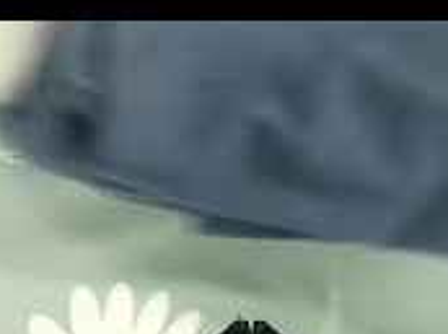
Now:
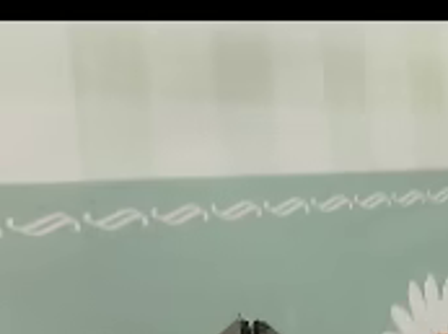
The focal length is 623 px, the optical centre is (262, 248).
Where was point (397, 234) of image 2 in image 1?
out of view
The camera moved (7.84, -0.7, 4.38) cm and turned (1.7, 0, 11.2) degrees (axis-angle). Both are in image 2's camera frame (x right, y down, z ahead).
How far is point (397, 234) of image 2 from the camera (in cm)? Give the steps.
Same point in image 1: out of view, so can't triangulate
Estimated depth ≈ 40.7 cm
